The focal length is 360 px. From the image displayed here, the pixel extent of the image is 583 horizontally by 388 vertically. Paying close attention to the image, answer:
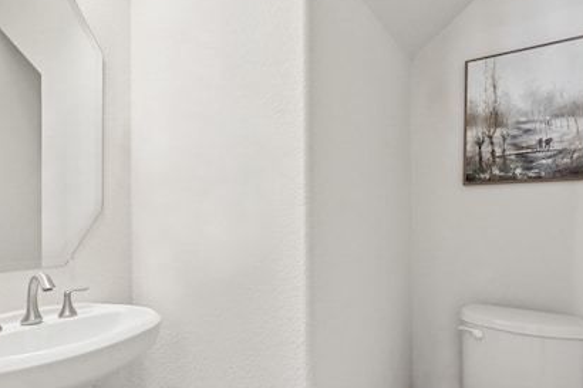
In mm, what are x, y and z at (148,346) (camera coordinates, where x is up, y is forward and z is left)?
(-394, 881, 369)

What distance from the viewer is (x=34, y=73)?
113cm

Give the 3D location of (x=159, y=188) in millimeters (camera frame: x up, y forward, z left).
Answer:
(13, 1231, 449)

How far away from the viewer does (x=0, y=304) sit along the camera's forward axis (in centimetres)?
96

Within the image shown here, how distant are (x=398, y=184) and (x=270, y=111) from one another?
795 mm

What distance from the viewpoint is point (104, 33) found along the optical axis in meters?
1.30

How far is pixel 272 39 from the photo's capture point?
1022 mm

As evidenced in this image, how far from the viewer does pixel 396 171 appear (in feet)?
5.10

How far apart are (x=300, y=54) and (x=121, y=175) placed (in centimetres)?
77

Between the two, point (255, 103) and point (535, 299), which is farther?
point (535, 299)

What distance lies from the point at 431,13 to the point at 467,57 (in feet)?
0.82

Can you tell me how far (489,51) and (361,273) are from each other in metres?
1.13

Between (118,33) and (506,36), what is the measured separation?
152cm

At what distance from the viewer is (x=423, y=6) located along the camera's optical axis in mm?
1536

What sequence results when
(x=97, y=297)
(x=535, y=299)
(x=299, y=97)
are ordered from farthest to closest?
(x=535, y=299) → (x=97, y=297) → (x=299, y=97)

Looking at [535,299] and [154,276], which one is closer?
[154,276]

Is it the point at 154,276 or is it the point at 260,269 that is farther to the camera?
the point at 154,276

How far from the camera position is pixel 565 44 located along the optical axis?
149 centimetres

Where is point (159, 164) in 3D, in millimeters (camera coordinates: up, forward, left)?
(94, 1238, 448)

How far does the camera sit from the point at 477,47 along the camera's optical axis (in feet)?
5.43

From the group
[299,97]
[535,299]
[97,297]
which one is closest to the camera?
[299,97]

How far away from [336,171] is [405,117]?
793mm

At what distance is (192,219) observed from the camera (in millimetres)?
1133
